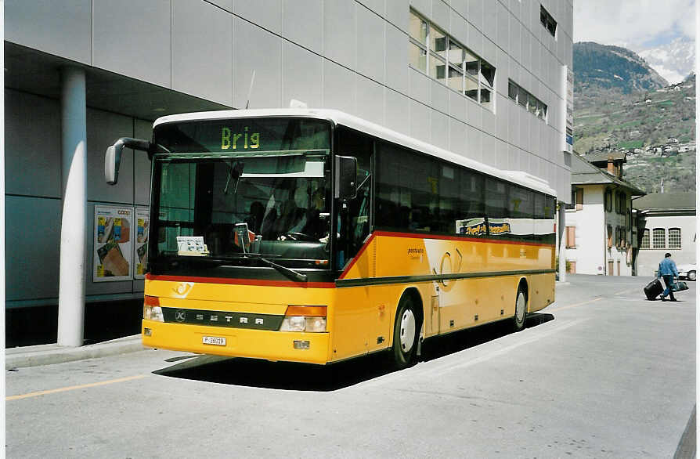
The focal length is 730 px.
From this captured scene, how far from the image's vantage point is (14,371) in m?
9.40

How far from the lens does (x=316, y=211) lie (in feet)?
25.8

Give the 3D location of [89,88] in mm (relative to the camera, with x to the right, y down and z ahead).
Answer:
(-4673, -2537, 13078)

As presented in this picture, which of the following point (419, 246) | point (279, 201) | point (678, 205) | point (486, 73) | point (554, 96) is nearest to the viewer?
point (279, 201)

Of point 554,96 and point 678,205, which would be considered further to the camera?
point 678,205

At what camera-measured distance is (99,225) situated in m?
14.8

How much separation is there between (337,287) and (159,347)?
223cm

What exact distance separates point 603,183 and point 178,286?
190 ft

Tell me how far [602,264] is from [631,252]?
12.6 meters

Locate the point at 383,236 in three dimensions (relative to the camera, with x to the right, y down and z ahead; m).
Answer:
(0.42, 0.09, 9.18)

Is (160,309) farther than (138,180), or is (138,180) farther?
(138,180)

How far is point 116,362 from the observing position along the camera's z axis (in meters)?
10.4

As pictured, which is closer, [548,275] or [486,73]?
[548,275]

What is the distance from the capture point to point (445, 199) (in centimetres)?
1130

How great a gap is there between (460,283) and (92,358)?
5.88 metres

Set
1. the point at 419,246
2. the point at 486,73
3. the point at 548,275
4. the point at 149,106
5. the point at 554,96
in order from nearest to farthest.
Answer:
the point at 419,246
the point at 149,106
the point at 548,275
the point at 486,73
the point at 554,96

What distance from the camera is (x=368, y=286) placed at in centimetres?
874

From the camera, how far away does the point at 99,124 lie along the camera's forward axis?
583 inches

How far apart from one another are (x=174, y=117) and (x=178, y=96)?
220 inches

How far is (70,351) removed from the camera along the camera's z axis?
10.5 meters

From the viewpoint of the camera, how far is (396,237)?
953 centimetres

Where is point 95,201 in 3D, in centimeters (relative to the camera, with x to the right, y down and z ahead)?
(-518, -56, 1480)

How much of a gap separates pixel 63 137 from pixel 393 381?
660cm
